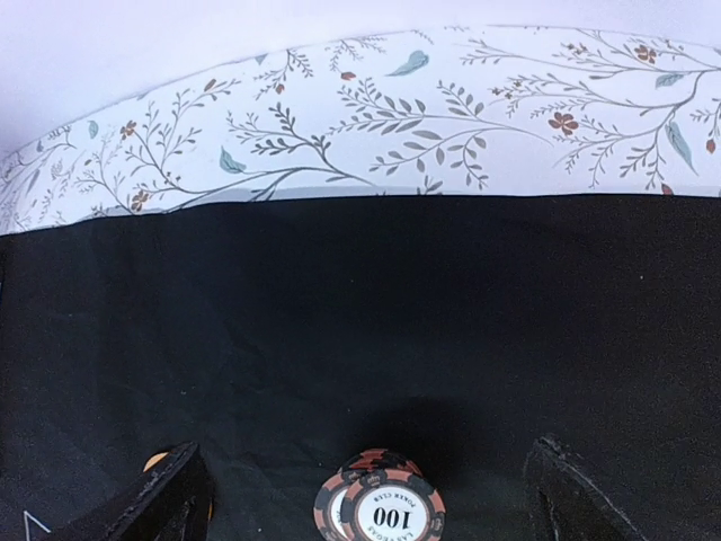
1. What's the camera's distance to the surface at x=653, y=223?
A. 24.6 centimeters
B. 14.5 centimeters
B. 14.5 centimeters
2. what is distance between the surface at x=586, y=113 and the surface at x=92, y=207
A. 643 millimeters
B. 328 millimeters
B. 328 millimeters
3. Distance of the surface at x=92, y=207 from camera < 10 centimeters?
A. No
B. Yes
A. No
